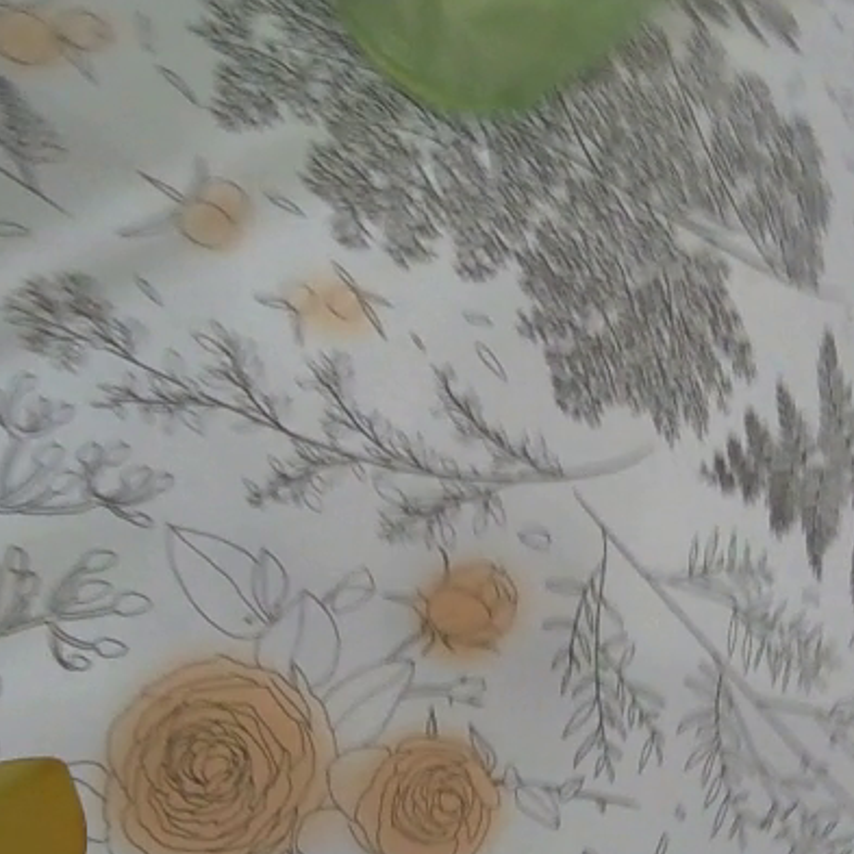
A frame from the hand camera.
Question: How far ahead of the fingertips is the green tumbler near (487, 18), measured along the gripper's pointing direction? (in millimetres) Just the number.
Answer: 98

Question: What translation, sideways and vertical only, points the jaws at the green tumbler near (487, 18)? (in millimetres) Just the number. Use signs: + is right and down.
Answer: -1, -81

